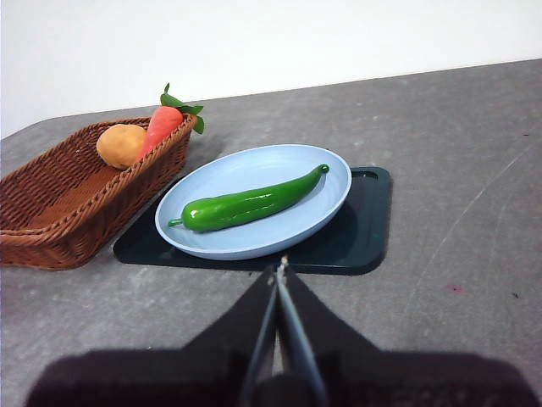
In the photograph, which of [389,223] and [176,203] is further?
[176,203]

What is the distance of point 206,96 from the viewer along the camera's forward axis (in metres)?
0.818

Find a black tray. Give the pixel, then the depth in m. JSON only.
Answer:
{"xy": [364, 229], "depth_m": 0.336}

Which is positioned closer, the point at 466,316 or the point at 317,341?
the point at 317,341

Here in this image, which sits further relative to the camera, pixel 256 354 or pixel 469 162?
pixel 469 162

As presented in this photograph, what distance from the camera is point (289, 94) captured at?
28.92 inches

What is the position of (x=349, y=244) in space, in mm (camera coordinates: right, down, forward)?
(60, 36, 322)

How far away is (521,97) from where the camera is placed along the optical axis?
507 mm

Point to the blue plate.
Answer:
(322, 213)

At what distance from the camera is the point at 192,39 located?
758 mm

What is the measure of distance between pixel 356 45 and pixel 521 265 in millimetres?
528

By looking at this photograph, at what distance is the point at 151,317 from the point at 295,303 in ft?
0.777

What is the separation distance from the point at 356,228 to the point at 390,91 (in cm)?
37.1

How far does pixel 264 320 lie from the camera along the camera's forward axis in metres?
0.092

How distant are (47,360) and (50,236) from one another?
9.9 centimetres

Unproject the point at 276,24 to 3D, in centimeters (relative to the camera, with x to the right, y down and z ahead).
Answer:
(-0.2, -32.7, 70.3)

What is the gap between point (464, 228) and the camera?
31.8cm

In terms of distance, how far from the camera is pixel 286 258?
1.029 ft

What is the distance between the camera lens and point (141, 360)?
2.18 inches
